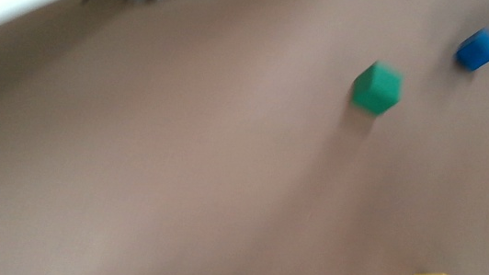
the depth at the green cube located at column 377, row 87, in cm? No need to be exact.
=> 48cm or so.
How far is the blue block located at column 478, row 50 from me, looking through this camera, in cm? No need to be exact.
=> 65cm or so.
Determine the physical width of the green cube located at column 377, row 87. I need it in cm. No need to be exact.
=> Looks like 7cm.
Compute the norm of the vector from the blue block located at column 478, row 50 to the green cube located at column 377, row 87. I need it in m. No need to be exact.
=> ~0.32m
